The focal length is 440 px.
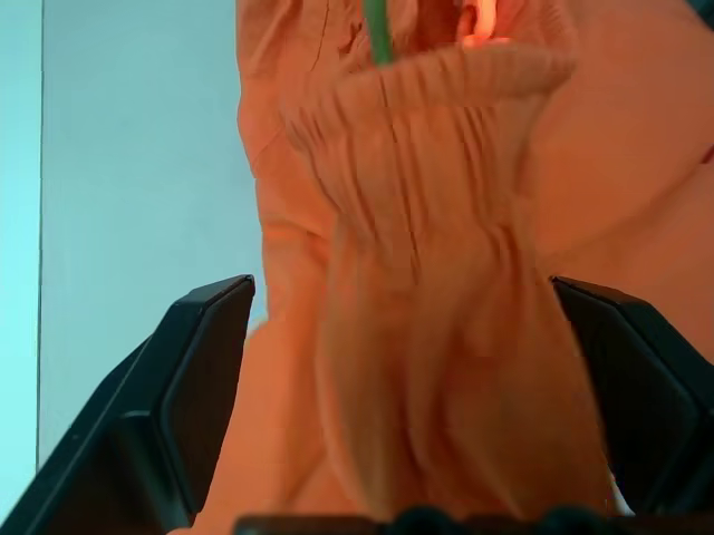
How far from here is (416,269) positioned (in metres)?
0.090

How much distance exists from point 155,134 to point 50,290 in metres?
0.122

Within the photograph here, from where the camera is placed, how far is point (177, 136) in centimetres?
28.9

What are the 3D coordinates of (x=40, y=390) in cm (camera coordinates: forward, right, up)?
(24.7, -17.8, -7.0)

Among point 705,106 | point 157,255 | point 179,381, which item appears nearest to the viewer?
point 179,381

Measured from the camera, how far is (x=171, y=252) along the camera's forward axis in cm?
25.2

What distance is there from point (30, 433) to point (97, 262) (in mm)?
101

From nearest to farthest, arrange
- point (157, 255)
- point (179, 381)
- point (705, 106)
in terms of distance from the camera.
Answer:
1. point (179, 381)
2. point (705, 106)
3. point (157, 255)

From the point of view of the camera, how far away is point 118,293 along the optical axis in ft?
0.834

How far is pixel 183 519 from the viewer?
7.1cm

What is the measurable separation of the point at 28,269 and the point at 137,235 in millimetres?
90

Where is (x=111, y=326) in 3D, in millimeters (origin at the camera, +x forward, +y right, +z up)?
(247, -138, -33)

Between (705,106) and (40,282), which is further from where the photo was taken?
(40,282)

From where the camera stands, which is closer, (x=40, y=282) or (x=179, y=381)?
(x=179, y=381)

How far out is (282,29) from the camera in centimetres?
16.4

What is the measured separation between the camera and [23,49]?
0.408 metres

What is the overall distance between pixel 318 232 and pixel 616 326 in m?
0.090

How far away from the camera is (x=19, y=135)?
1.167 feet

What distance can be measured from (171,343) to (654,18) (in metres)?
0.227

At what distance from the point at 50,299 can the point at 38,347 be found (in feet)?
0.100

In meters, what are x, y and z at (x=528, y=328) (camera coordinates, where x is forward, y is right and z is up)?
(0.089, 0.035, -0.012)

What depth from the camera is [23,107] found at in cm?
36.9

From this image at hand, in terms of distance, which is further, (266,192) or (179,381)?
(266,192)
